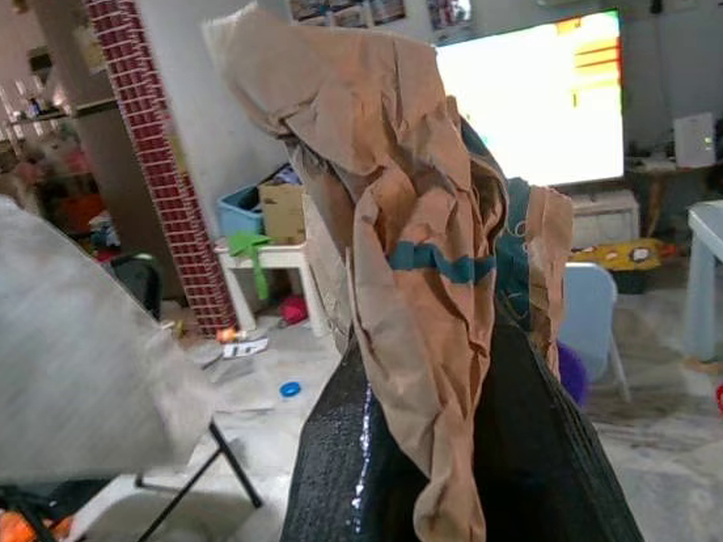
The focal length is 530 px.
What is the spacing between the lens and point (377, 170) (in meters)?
0.073

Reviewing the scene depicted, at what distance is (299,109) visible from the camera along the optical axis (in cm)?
7.3

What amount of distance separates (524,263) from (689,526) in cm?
119.8

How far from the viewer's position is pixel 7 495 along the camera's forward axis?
943 millimetres

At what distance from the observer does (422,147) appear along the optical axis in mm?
75

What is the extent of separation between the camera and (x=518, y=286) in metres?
0.098

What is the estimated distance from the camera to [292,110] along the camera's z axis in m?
0.073

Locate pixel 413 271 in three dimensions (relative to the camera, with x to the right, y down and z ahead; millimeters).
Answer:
(6, 0, 64)

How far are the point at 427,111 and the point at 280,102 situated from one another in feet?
0.068

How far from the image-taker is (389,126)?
75 mm

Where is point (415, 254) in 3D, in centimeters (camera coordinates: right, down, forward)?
(0.7, -0.2, 6.5)

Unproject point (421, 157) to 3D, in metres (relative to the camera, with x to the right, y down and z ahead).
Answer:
(0.008, -0.016, 0.074)

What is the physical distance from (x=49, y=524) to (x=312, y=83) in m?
1.163

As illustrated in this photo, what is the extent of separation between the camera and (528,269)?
9.8cm

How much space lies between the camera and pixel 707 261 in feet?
4.428
